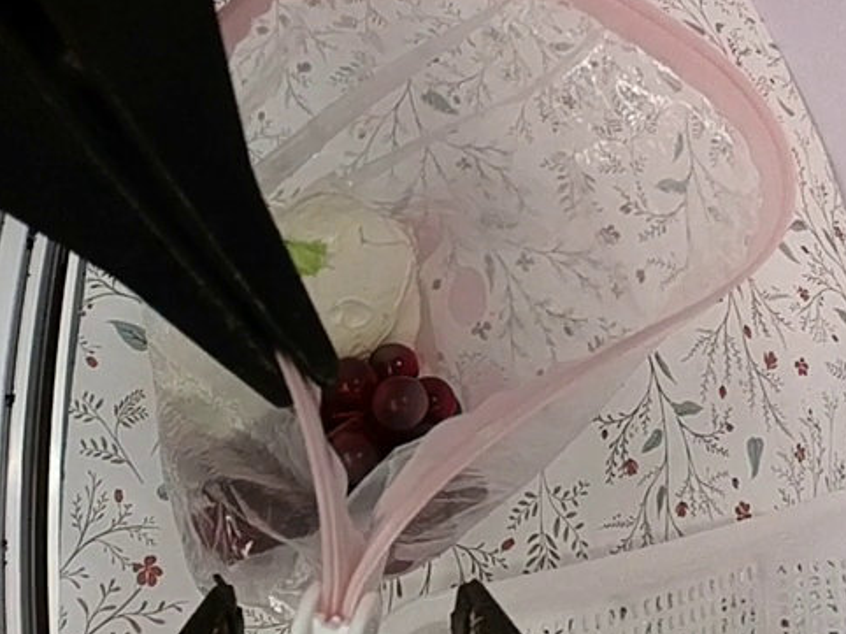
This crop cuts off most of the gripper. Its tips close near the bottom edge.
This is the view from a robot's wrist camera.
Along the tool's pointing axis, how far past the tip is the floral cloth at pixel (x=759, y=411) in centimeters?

24.4 cm

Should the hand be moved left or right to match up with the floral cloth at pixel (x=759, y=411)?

Right

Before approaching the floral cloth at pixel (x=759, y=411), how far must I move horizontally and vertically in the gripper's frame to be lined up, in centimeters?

32.6 cm right, 15.1 cm down

